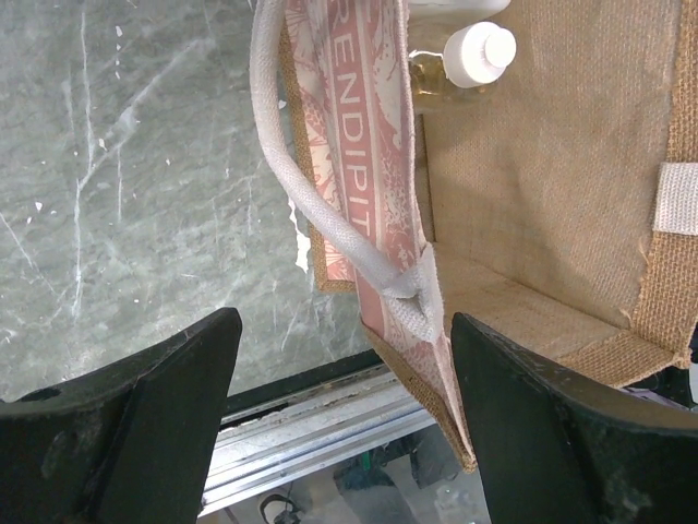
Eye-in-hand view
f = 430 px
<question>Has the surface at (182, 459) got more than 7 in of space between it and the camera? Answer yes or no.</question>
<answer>no</answer>
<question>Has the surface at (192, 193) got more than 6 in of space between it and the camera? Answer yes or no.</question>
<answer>yes</answer>
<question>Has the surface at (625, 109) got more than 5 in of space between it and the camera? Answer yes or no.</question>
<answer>yes</answer>
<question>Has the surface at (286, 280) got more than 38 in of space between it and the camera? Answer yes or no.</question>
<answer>no</answer>
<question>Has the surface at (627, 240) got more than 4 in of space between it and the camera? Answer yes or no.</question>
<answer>yes</answer>
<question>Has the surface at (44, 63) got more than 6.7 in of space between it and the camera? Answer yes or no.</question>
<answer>yes</answer>
